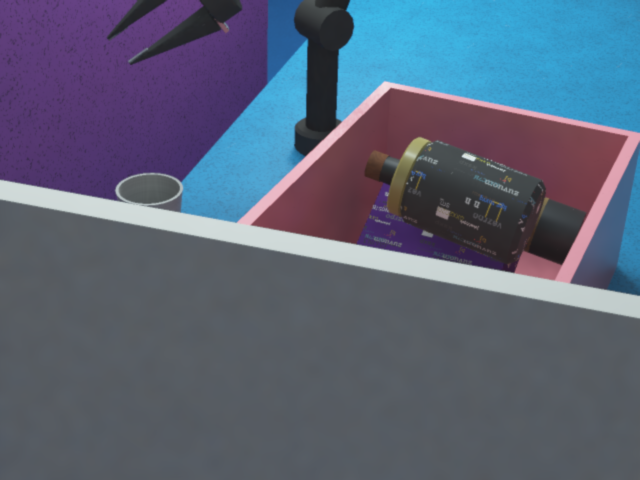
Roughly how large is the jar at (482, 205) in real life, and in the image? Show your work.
Real span ≈ 14.5 cm
Edge pixels: (396, 171), (534, 226)
Apparent span = √((534 - 396)² + (226 - 171)²) = 149 px
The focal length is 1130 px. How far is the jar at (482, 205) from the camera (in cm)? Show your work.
Depth = focal length · real span / apparent span = 1130 · 14.5 / 149 = 110.0 cm
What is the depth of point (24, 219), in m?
0.641
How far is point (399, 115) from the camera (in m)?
1.319
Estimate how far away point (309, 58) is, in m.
1.464
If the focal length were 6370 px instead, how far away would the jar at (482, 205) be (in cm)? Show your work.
Depth = focal length · real span / apparent span = 6370 · 14.5 / 149 = 619.9 cm
